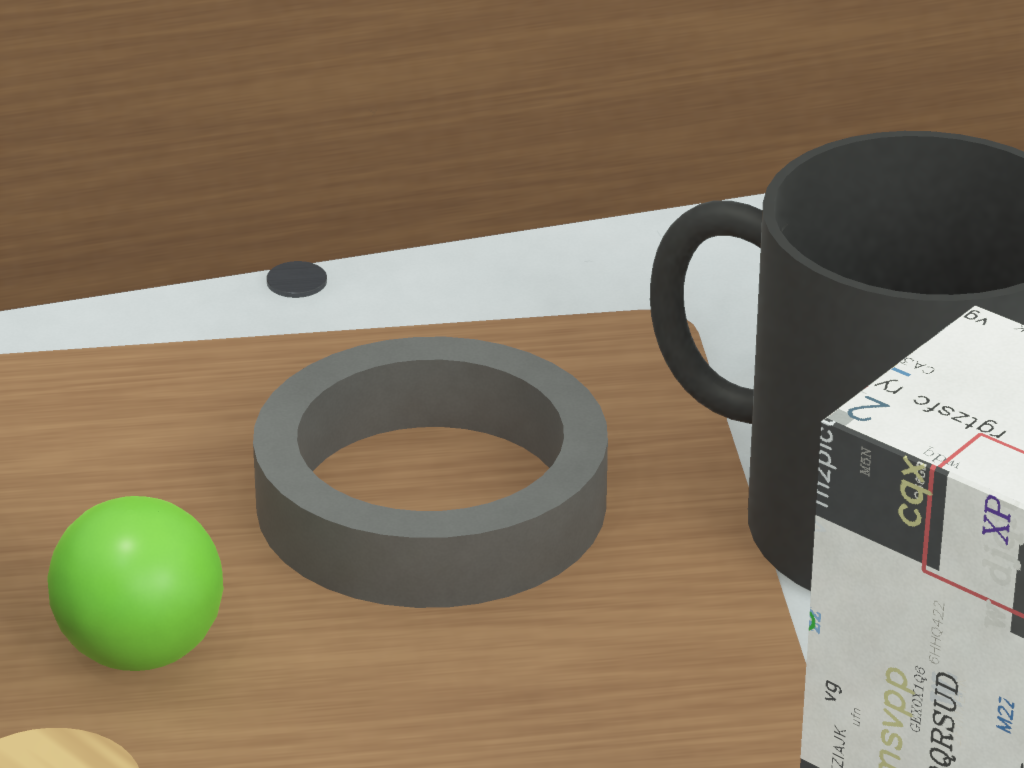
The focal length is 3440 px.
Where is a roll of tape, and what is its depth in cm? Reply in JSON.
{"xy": [430, 541], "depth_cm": 93.7}
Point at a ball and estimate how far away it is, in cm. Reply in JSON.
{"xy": [135, 583], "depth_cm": 89.6}
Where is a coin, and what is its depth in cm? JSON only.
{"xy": [296, 279], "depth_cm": 109.2}
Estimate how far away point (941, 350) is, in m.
0.760
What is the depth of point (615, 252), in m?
1.110
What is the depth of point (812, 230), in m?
0.966
